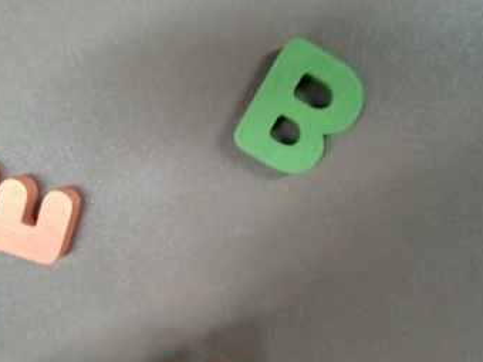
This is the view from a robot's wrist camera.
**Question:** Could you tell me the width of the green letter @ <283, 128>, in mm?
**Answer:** roughly 22mm

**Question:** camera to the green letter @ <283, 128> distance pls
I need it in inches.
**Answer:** roughly 5.7in

